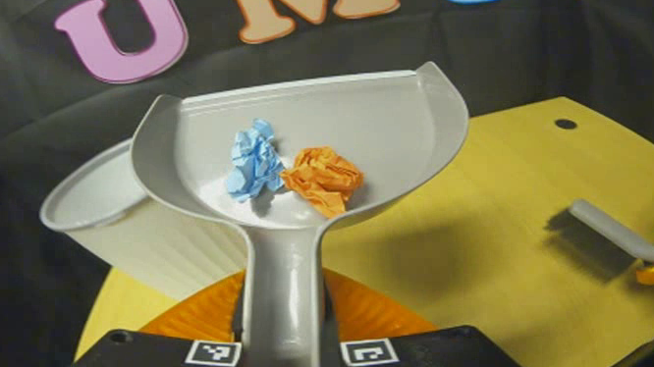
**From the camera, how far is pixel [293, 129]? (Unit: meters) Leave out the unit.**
0.209

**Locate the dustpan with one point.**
[300, 140]

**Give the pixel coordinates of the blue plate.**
blue plate not found

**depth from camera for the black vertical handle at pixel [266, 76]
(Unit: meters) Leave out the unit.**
can't see any black vertical handle

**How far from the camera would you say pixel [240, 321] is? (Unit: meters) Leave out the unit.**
0.093

